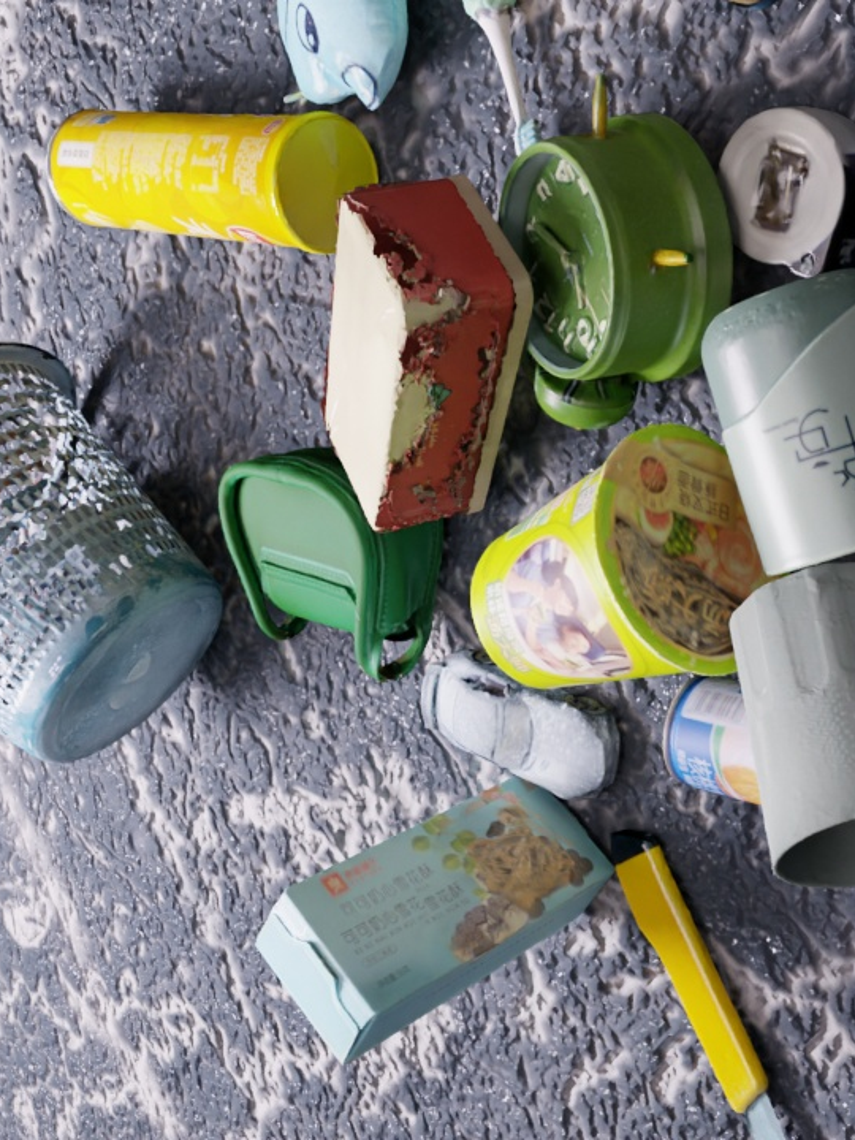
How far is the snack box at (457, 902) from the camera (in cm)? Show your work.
Edges: (290, 995), (575, 816)
True size ≈ 16.8 cm
Apparent size = √((575 - 290)² + (995 - 816)²) = 337 px
Focal length ≈ 1450 px
Depth = focal length × true size / apparent size = 1450 × 16.8 / 337 = 72.3 cm
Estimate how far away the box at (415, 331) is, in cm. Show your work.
Edges: (439, 178), (412, 527)
True size ≈ 16.7 cm
Apparent size = √((439 - 412)² + (527 - 178)²) = 350 px
Depth = focal length × true size / apparent size = 1450 × 16.7 / 350 = 69.2 cm
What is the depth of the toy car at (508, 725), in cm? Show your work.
Edges: (421, 690), (618, 765)
True size ≈ 11.2 cm
Apparent size = √((618 - 421)² + (765 - 690)²) = 211 px
Depth = focal length × true size / apparent size = 1450 × 11.2 / 211 = 77.0 cm
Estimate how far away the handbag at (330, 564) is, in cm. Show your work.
Edges: (233, 464), (407, 672)
True size ≈ 15.1 cm
Apparent size = √((407 - 233)² + (672 - 464)²) = 271 px
Depth = focal length × true size / apparent size = 1450 × 15.1 / 271 = 80.8 cm
